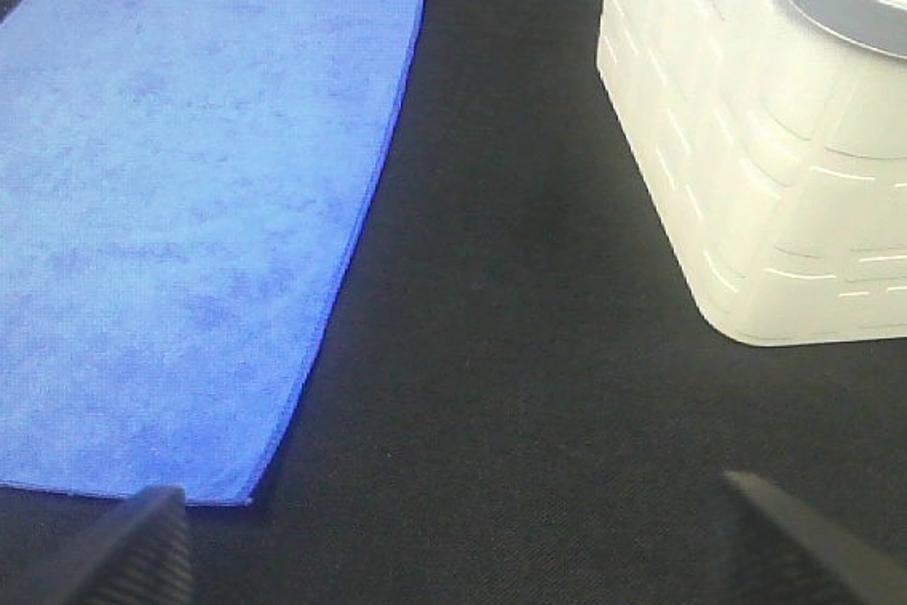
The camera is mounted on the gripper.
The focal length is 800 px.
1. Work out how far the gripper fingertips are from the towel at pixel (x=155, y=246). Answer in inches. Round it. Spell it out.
fourteen inches
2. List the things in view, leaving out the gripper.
a blue towel, a white plastic basket, a black surface
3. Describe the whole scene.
A flat blue towel lies on the left of a black surface, and a white plastic basket with a woven-look pattern stands at the upper right. Both are only partly in view, with bare black surface between them. The dark tips of a gripper show at the bottom left and bottom right.
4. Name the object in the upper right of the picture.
a white plastic basket
